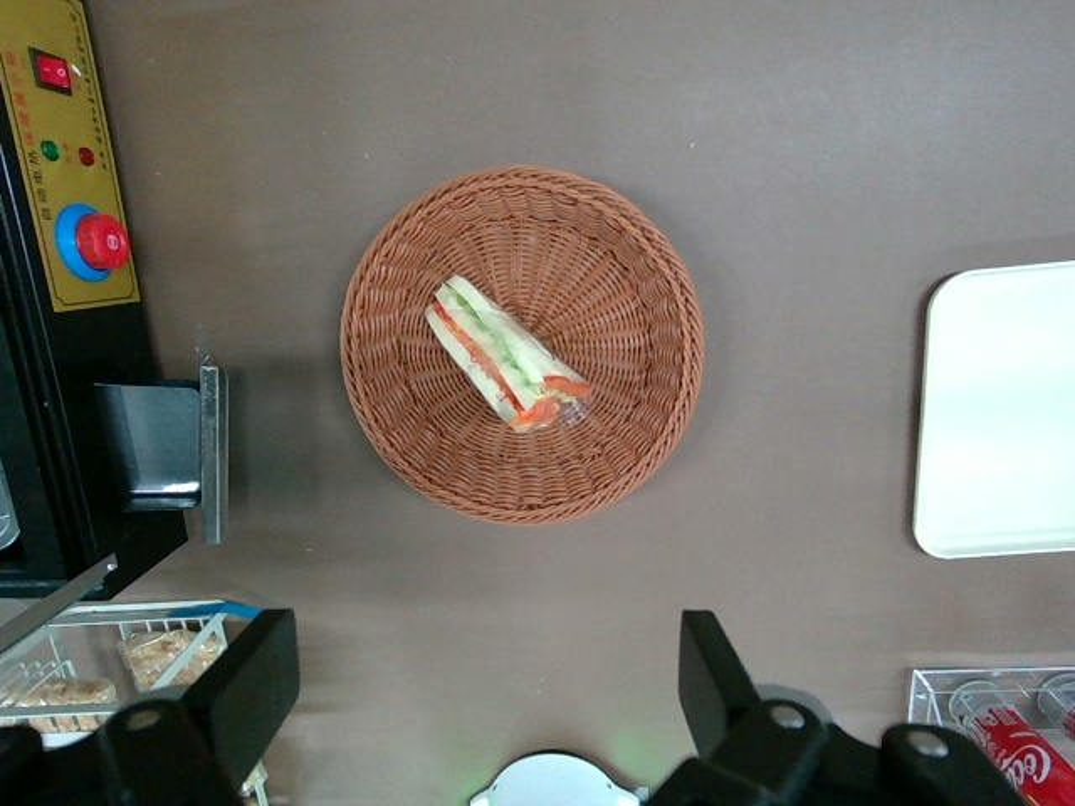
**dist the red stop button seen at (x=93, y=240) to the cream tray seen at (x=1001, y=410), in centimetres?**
Looks like 75.8 centimetres.

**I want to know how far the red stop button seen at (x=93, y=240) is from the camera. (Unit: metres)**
Roughly 0.489 metres.

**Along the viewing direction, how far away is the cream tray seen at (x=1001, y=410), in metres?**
Close to 0.568 metres.

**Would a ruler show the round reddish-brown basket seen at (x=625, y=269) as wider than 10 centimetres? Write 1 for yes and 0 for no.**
1

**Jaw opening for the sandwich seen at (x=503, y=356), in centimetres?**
My estimate is 5.7 centimetres.

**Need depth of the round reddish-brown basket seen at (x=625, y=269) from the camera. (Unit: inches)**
I'd say 21.3 inches.

